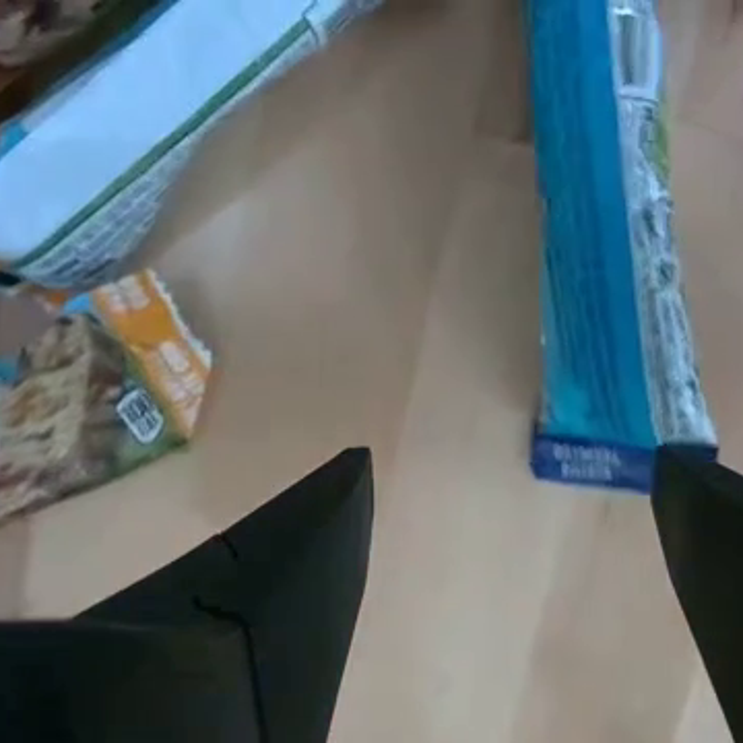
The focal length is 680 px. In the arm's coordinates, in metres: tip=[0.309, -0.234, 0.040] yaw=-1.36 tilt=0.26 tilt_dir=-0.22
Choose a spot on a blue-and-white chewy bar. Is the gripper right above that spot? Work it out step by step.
Blue-and-white chewy bar: pixel (622, 391)
Spot straight below the gripper: (488, 421)
Offset right in the picture ≈ 0.024 m
Offset up in the picture ≈ 0.010 m
Picture right, in the arm's axes = (cos(yaw), sin(yaw)) = (cos(-1.36), sin(-1.36)) = (0.209, -0.978)
Picture up, in the arm's axes = (-sin(yaw), cos(yaw)) = (0.978, 0.209)
Move = offset right × picture right + offset up × picture up = 0.024 × (0.209, -0.978) + 0.010 × (0.978, 0.209) = (0.015, -0.021) m
New position = tip + move = (0.309, -0.234) + (0.015, -0.021) = (0.324, -0.255) m
Length of the move = √(0.015² + (-0.021)²) = 0.026 m
Lined up (within 0.02 m)? 0.026 ≥ 0.02, so no
